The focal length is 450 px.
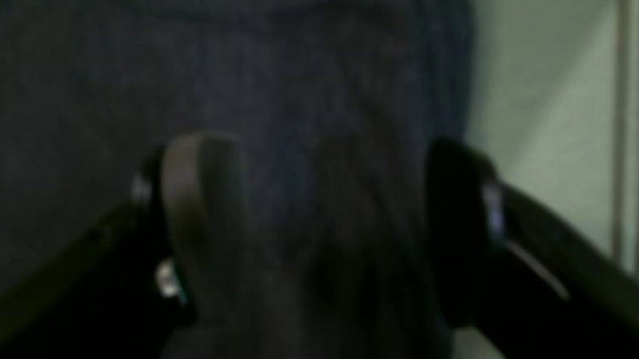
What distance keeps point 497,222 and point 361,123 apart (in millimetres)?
71

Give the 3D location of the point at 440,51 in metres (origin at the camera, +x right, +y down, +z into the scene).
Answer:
(0.039, -0.041, 0.145)

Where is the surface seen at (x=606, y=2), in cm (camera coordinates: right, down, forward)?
(9.3, -5.7, 14.4)

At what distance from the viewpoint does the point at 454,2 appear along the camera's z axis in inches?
6.06

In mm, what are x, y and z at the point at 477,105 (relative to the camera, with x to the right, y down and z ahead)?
(53, -25, 150)

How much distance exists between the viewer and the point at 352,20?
0.485ft

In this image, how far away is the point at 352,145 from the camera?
14.2 centimetres

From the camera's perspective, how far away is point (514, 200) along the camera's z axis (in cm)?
8.3

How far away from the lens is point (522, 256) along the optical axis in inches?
2.89

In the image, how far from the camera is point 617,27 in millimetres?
142

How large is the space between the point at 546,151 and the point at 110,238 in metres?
0.130

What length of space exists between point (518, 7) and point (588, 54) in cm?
2.8

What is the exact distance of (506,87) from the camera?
151 mm

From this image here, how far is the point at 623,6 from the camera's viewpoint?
0.142 meters

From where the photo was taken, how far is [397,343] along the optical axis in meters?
0.130

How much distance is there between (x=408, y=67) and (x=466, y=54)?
25 mm
